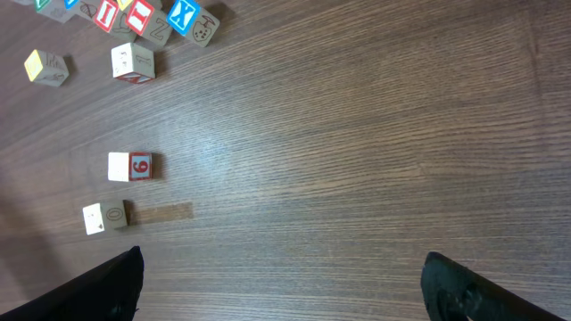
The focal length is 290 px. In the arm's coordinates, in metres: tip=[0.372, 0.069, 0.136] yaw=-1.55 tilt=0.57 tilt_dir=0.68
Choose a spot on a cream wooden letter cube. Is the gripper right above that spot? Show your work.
Cream wooden letter cube: at (45, 65)
Going straight down, the gripper lands at: (350, 206)
Error right in the image ~ -0.359 m
Error up in the image ~ 0.150 m
Image right, in the arm's axes = (cos(yaw), sin(yaw)) = (cos(-1.55), sin(-1.55)) = (0.021, -1.000)
Image up, in the arm's axes = (-sin(yaw), cos(yaw)) = (1.000, 0.021)
Move = error right * image right + error up * image up = -0.359 * (0.021, -1.000) + 0.150 * (1.000, 0.021) = (0.142, 0.362) m
New position = tip + move = (0.372, 0.069) + (0.142, 0.362) = (0.514, 0.431) m
Distance to move = sqrt(0.142**2 + 0.362**2) = 0.389 m
Lined up (within 0.02 m)? 0.389 >= 0.02, so no
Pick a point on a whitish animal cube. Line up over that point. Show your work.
Whitish animal cube: at (131, 57)
Going straight down, the gripper lands at: (350, 206)
Error right in the image ~ -0.209 m
Error up in the image ~ 0.138 m
Image right, in the arm's axes = (cos(yaw), sin(yaw)) = (cos(-1.55), sin(-1.55)) = (0.021, -1.000)
Image up, in the arm's axes = (-sin(yaw), cos(yaw)) = (1.000, 0.021)
Move = error right * image right + error up * image up = -0.209 * (0.021, -1.000) + 0.138 * (1.000, 0.021) = (0.134, 0.212) m
New position = tip + move = (0.372, 0.069) + (0.134, 0.212) = (0.506, 0.281) m
Distance to move = sqrt(0.134**2 + 0.212**2) = 0.251 m
Lined up to begin with (within 0.02 m)? 0.251 >= 0.02, so no
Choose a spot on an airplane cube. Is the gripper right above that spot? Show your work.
Airplane cube: at (129, 164)
Going straight down, the gripper lands at: (350, 206)
Error right in the image ~ -0.214 m
Error up in the image ~ 0.032 m
Image right, in the arm's axes = (cos(yaw), sin(yaw)) = (cos(-1.55), sin(-1.55)) = (0.021, -1.000)
Image up, in the arm's axes = (-sin(yaw), cos(yaw)) = (1.000, 0.021)
Move = error right * image right + error up * image up = -0.214 * (0.021, -1.000) + 0.032 * (1.000, 0.021) = (0.028, 0.215) m
New position = tip + move = (0.372, 0.069) + (0.028, 0.215) = (0.400, 0.284) m
Distance to move = sqrt(0.028**2 + 0.215**2) = 0.217 m
Lined up (within 0.02 m)? 0.217 >= 0.02, so no
